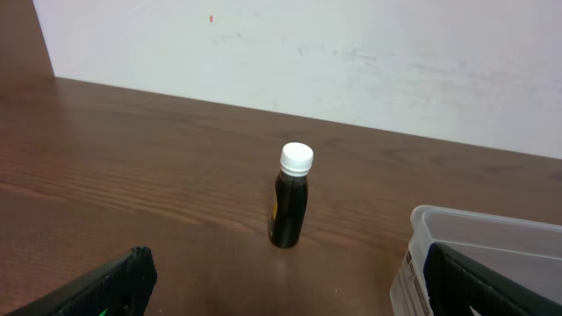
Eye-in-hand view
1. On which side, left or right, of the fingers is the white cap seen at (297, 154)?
Right
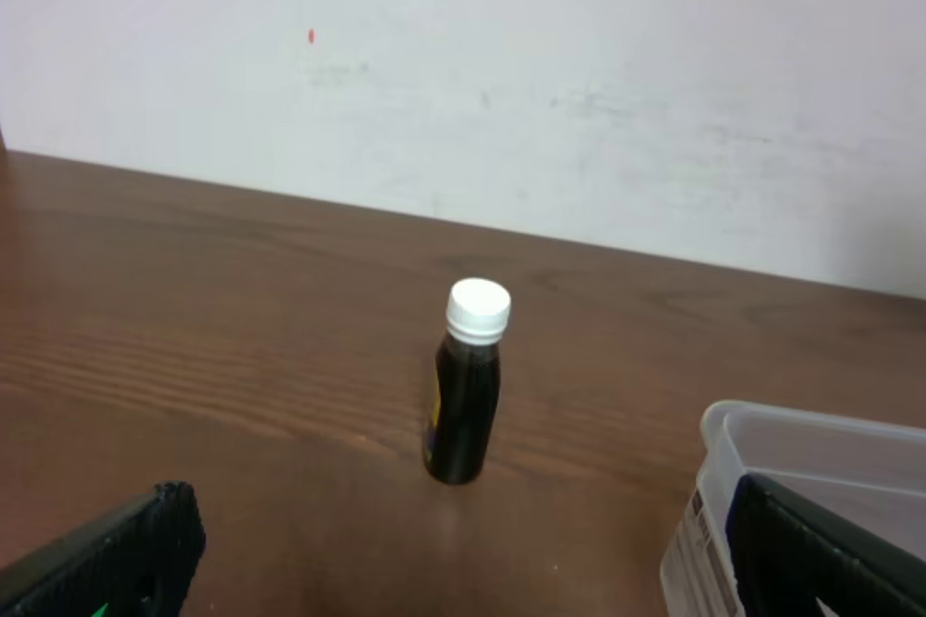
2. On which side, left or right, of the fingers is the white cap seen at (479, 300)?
Right
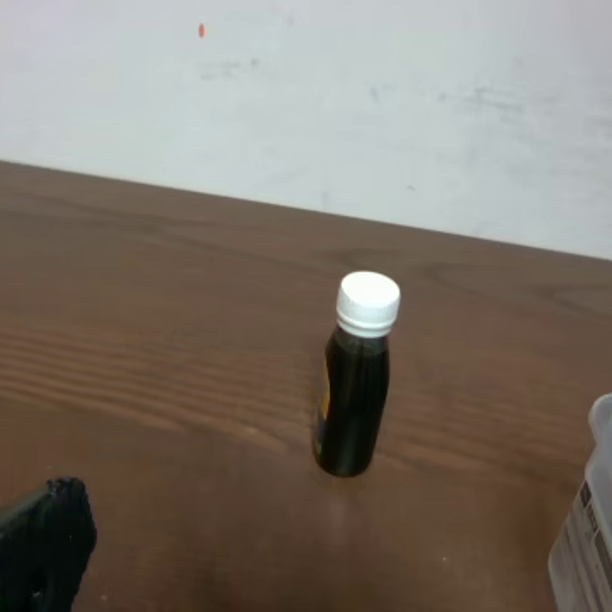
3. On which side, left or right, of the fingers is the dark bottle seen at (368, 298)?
Right
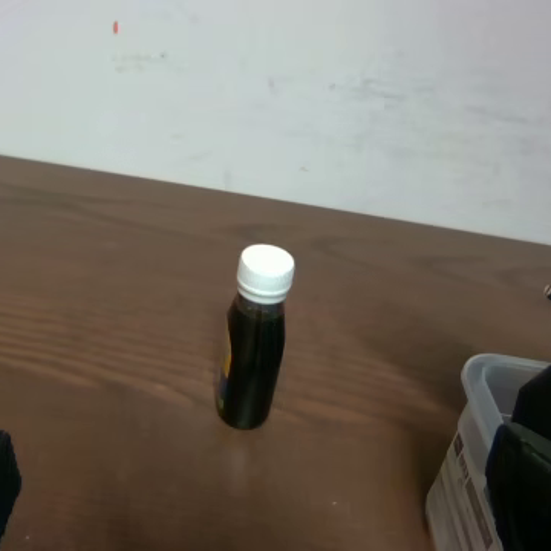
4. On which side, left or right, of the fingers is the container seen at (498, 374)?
Right
